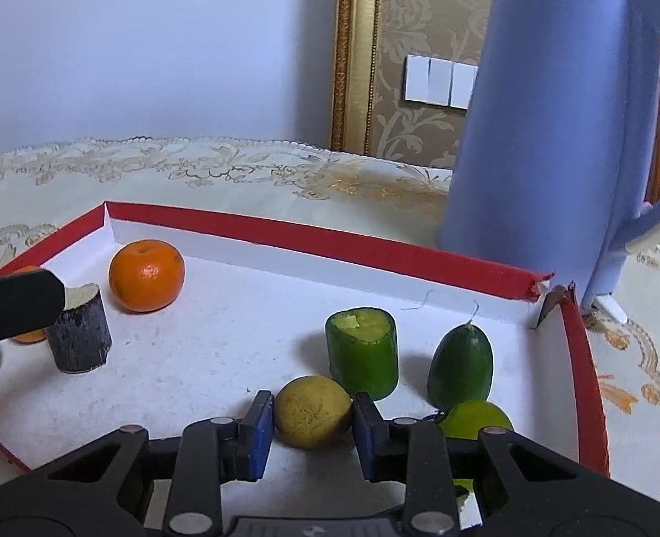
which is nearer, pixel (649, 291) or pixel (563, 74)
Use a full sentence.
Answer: Of pixel (649, 291) and pixel (563, 74), the camera is closer to pixel (563, 74).
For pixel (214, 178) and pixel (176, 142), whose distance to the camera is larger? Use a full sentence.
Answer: In terms of distance to the camera, between pixel (214, 178) and pixel (176, 142) the larger belongs to pixel (176, 142).
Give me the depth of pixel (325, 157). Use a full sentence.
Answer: From the viewpoint of this photo, pixel (325, 157) is 519 millimetres away.
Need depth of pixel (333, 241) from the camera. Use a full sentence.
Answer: In this image, the depth of pixel (333, 241) is roughly 245 millimetres.
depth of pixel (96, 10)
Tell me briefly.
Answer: The distance between the lens and pixel (96, 10) is 699 millimetres.
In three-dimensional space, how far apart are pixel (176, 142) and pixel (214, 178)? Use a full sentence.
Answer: The direct distance between pixel (176, 142) and pixel (214, 178) works out to 185 millimetres.
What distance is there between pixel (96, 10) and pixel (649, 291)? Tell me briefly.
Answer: As the crow flies, pixel (96, 10) to pixel (649, 291) is 1110 millimetres.
